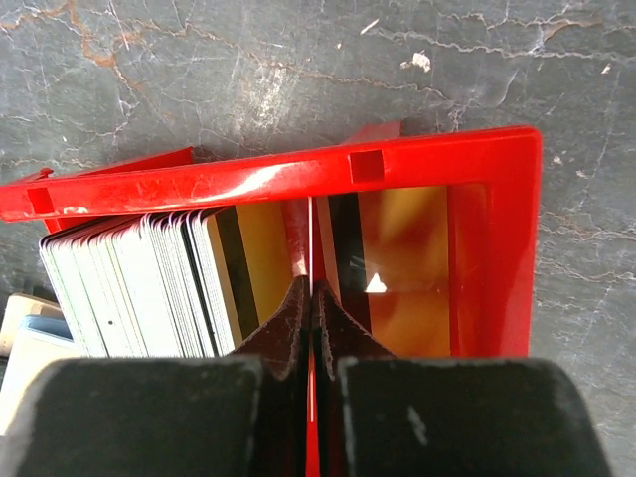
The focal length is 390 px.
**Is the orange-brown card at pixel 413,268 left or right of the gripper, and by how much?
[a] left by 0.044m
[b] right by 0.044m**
b

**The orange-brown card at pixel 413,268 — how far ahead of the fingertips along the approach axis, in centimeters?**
1.4cm

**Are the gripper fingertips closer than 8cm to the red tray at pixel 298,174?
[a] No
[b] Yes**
b

